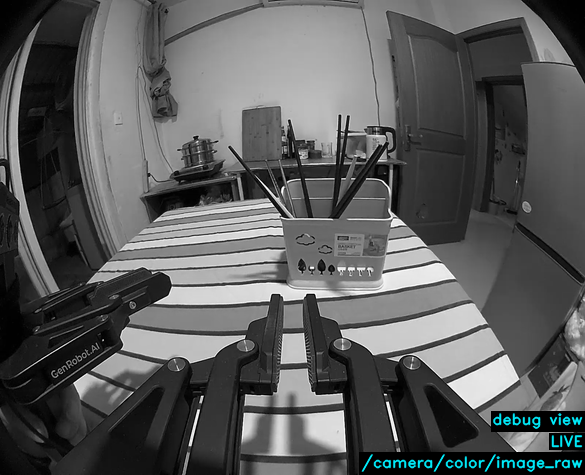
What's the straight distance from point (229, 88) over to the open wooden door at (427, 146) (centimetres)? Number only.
158

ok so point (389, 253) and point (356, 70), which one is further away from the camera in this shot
point (356, 70)

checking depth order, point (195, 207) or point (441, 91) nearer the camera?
point (195, 207)

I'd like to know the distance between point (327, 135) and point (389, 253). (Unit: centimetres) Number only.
152

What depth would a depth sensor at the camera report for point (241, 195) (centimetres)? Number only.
140

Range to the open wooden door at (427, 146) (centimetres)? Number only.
130

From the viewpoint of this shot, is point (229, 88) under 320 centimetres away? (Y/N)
Y

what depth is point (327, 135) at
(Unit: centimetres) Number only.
162

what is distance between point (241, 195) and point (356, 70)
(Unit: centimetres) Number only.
138

